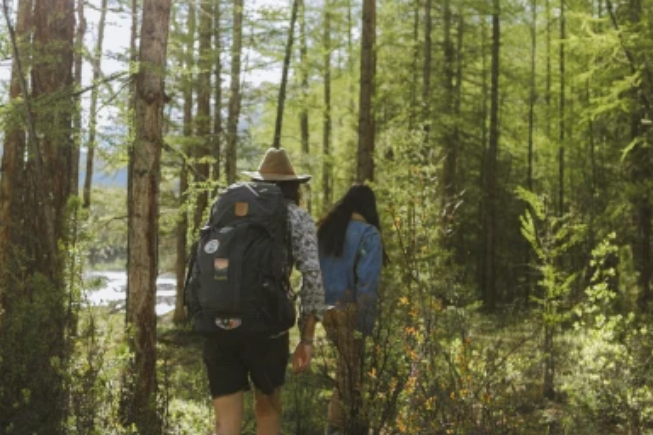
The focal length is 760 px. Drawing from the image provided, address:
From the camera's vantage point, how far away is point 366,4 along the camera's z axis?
13114mm

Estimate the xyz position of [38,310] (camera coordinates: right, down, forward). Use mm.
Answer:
(-1754, 562, 4700)

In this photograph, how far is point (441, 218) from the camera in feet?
17.3

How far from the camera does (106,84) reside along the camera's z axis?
5457 mm

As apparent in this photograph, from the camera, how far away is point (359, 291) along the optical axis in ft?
16.9

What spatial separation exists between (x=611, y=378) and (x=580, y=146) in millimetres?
16353

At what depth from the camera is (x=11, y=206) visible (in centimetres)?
665

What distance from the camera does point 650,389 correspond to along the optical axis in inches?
254

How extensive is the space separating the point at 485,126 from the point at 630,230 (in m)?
5.30

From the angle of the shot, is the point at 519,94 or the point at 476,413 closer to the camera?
the point at 476,413

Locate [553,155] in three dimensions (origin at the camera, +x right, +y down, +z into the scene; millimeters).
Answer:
(7119, -1955, 23774)

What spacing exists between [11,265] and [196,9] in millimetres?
9502

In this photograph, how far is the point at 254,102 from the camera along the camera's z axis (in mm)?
17601

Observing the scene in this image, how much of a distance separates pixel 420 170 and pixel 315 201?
67.7ft

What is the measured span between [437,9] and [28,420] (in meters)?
20.3

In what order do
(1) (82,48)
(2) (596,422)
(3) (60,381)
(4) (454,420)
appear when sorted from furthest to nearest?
(2) (596,422) > (1) (82,48) > (3) (60,381) > (4) (454,420)

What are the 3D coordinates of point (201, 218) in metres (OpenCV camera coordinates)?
(-1.65, 0.01, 10.14)

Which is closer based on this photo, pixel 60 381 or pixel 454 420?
pixel 454 420

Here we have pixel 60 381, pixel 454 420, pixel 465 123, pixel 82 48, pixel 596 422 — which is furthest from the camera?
pixel 465 123

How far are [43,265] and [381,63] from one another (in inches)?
695

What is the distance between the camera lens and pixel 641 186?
17675 millimetres

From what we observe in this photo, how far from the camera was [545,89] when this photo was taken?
2552cm

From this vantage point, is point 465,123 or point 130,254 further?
point 465,123
